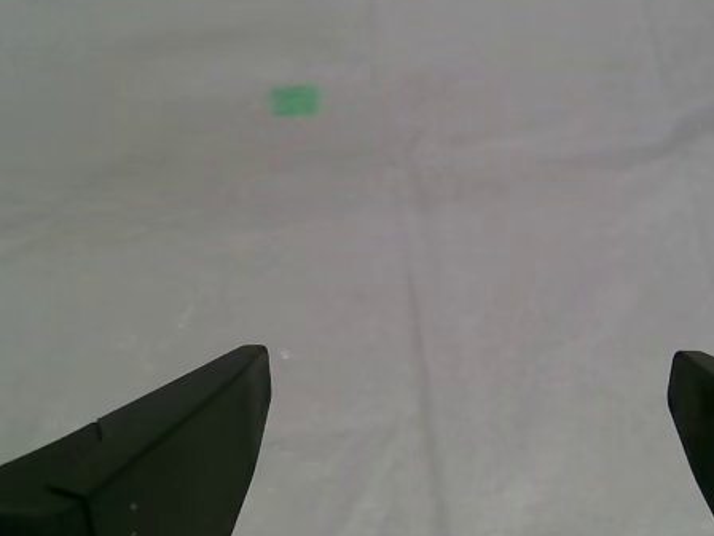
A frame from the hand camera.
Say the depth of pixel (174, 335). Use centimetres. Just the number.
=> 33.8
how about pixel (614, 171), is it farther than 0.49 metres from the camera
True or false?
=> False
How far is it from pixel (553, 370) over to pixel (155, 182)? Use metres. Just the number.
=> 0.245
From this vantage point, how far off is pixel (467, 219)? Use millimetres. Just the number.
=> 347
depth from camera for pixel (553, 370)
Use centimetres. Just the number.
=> 32.4
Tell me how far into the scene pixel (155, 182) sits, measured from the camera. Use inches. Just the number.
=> 14.2
